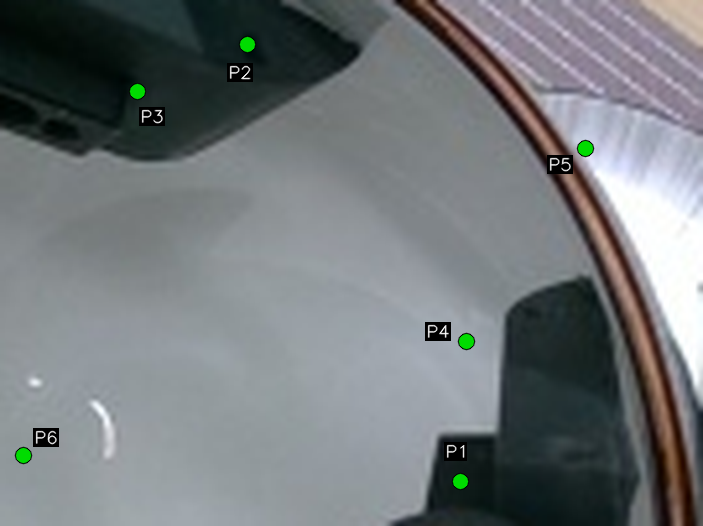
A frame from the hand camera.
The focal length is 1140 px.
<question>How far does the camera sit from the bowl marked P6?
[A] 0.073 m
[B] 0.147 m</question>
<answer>B</answer>
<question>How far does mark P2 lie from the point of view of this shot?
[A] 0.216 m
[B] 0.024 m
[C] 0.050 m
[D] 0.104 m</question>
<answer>D</answer>
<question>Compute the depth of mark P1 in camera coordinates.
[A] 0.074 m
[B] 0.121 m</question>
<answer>A</answer>
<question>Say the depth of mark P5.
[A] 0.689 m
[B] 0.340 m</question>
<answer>B</answer>
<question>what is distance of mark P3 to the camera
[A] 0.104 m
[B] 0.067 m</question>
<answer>A</answer>
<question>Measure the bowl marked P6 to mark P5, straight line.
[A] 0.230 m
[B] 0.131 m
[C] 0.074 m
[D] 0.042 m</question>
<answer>A</answer>
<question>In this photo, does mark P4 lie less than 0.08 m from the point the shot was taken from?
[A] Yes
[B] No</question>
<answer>B</answer>
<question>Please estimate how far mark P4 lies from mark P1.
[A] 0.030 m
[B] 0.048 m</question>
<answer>B</answer>
